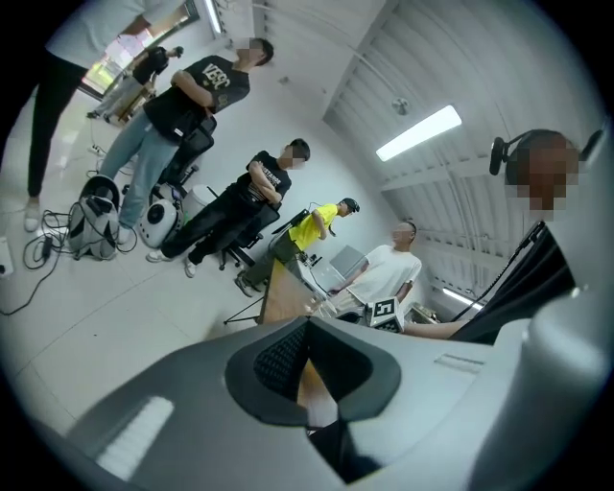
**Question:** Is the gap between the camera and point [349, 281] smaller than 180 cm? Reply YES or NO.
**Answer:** YES

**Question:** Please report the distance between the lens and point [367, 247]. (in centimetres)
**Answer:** 253.8 cm

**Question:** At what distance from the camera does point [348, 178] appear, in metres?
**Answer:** 2.313 m

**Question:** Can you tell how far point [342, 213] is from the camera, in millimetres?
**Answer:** 1757 mm

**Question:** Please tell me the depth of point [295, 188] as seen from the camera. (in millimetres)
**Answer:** 2177 mm

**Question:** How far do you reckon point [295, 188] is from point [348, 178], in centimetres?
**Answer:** 93.5 cm

